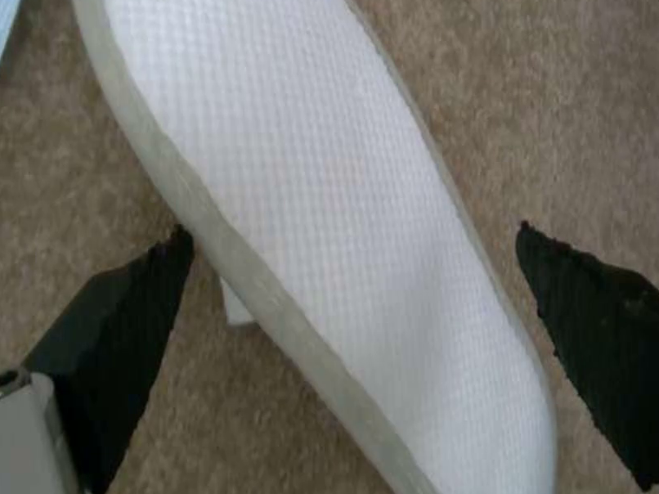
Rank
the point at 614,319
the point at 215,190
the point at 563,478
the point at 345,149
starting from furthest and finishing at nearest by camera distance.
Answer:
the point at 563,478 > the point at 345,149 > the point at 215,190 > the point at 614,319

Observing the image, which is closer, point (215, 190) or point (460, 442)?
point (215, 190)

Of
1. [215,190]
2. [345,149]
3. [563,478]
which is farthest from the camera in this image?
[563,478]

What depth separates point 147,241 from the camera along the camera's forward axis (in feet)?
0.458

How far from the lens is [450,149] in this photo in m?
0.201

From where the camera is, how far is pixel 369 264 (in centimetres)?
13.5

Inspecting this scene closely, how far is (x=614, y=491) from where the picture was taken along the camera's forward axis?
217 mm

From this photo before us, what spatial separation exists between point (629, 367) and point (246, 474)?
0.119 m

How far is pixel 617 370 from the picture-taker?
88 mm

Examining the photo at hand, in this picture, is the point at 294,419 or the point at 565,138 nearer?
the point at 294,419

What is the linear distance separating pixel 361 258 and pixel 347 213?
1.2 cm

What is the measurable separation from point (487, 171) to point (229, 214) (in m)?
0.148

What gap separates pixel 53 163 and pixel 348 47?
107 millimetres

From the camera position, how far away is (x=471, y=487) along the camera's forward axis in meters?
0.150

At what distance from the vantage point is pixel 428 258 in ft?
0.492

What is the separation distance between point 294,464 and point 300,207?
2.98 inches

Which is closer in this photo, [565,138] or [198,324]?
[198,324]

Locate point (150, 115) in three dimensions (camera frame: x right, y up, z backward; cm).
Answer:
(-5.1, 2.8, -11.3)

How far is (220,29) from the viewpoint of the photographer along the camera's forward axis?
125 millimetres

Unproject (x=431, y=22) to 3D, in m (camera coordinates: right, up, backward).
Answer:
(0.053, 0.088, -0.207)

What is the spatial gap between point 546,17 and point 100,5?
0.244 meters

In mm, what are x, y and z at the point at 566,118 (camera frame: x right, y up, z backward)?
(142, 58, -239)

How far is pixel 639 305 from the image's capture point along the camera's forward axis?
0.085 metres
